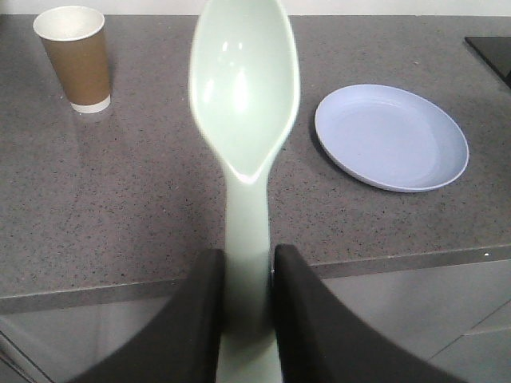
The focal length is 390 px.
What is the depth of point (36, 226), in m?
0.472
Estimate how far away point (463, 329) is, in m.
0.806
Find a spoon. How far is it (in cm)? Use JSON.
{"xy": [243, 61], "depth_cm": 13.9}
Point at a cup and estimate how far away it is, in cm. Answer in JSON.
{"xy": [69, 31], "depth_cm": 57.1}
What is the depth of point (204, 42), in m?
0.142
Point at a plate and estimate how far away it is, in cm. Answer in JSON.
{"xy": [389, 137], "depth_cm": 62.0}
